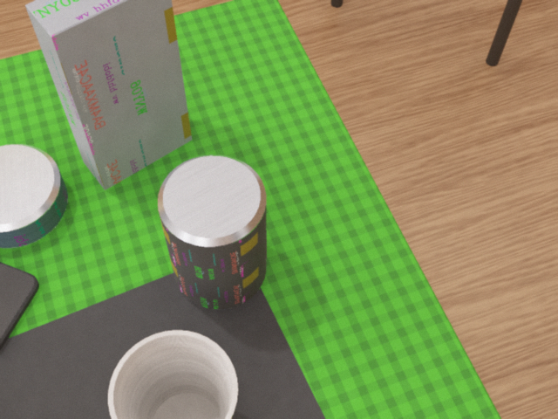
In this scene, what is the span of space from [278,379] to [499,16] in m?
1.377

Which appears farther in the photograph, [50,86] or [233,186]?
[50,86]

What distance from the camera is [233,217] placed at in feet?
1.590

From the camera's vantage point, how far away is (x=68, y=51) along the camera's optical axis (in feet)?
1.599

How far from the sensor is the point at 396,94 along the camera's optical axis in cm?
155.8

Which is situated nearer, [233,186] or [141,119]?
[233,186]

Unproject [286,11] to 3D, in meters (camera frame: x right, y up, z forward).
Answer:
(0.017, 0.456, 1.684)

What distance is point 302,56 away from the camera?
709 mm

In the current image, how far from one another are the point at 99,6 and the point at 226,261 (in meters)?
0.190

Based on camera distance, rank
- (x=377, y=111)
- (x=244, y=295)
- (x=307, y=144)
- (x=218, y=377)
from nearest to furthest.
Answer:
(x=218, y=377) → (x=244, y=295) → (x=307, y=144) → (x=377, y=111)

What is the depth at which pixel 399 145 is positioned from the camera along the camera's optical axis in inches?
58.60

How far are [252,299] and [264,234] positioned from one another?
0.077m

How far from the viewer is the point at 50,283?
57.9 centimetres

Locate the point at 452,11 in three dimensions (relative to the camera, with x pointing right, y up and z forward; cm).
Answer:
(40.1, 45.8, 169.1)

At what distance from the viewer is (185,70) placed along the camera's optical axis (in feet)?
2.290

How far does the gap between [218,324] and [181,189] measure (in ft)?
0.405

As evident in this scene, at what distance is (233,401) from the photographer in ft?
1.457
